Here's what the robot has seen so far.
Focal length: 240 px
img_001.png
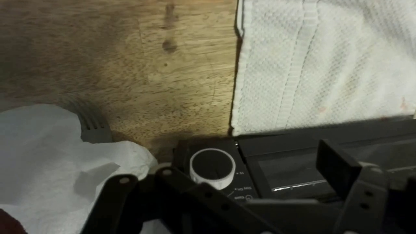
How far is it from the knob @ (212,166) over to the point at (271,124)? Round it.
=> I'd say 12 cm.
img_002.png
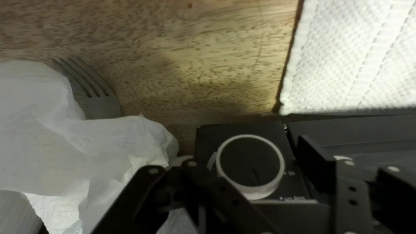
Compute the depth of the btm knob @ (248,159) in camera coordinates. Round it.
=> Depth: 15 cm.
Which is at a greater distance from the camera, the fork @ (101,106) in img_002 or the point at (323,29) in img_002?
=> It's the fork @ (101,106) in img_002.
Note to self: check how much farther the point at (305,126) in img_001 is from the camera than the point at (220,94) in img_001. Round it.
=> Depth difference is 5 cm.
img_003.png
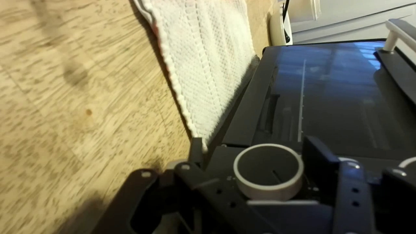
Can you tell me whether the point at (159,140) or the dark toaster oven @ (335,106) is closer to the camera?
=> It looks like the point at (159,140) is nearer.
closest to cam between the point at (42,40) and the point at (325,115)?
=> Going with the point at (42,40).
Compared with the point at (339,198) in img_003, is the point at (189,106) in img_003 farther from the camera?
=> Yes
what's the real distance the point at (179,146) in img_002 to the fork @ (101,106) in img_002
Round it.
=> That's roughly 8 cm.
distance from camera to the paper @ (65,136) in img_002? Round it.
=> Estimated at 17 cm.
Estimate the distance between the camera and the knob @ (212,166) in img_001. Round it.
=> Roughly 22 cm from the viewpoint.
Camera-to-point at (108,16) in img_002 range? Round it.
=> Somewhere near 16 cm.
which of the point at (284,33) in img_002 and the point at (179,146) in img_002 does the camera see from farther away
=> The point at (179,146) in img_002 is the farther one.
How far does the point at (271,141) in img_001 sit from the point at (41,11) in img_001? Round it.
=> Around 25 cm.
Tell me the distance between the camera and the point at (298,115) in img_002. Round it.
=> Estimated at 22 cm.
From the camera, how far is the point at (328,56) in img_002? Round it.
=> It's 18 cm away.
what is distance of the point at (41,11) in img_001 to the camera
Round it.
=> It's 19 cm away.
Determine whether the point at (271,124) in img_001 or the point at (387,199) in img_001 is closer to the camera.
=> The point at (387,199) in img_001 is closer to the camera.
